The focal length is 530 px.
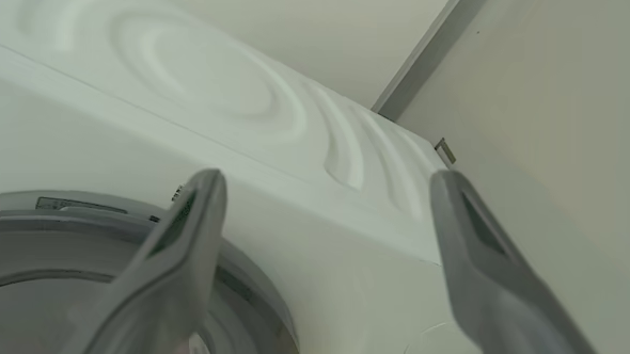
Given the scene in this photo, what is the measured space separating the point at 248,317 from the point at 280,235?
0.088 meters

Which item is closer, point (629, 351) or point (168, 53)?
point (629, 351)

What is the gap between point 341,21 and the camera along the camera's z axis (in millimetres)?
1050

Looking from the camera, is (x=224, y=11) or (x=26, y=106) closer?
(x=26, y=106)

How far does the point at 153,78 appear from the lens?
1.881 ft

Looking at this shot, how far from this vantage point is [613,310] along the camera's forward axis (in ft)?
1.903

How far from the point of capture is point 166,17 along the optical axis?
2.569ft

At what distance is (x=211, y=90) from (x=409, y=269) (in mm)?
314

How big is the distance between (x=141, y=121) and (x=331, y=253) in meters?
0.231

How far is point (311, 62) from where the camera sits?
3.552ft

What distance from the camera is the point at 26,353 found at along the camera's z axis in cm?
59.0

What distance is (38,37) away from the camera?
49.4cm

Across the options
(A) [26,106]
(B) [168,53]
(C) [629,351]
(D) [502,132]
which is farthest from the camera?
(D) [502,132]

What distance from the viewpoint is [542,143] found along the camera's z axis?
79.1 centimetres

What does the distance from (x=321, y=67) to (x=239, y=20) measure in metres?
0.191

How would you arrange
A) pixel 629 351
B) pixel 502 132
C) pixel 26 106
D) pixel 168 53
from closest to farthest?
pixel 26 106
pixel 629 351
pixel 168 53
pixel 502 132

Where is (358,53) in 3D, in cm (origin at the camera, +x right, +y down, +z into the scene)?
(8.7, -25.7, 109.1)

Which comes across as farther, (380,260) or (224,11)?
(224,11)

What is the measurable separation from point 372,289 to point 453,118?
54.2 cm

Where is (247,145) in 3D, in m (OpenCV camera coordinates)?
(-0.073, -0.036, 0.570)

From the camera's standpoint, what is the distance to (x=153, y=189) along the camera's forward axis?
49.1 cm

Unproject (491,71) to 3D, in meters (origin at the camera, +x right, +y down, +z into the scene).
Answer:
(0.326, -0.198, 0.988)

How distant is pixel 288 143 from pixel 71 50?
257mm
